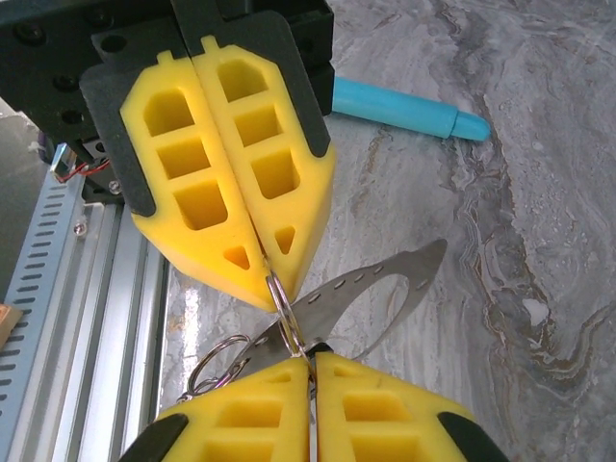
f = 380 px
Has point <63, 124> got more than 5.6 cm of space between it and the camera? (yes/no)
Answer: yes
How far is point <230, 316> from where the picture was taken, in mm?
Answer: 299 mm
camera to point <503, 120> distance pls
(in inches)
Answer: 15.6 in
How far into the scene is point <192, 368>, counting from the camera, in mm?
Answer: 280 mm
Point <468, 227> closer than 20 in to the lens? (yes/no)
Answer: yes
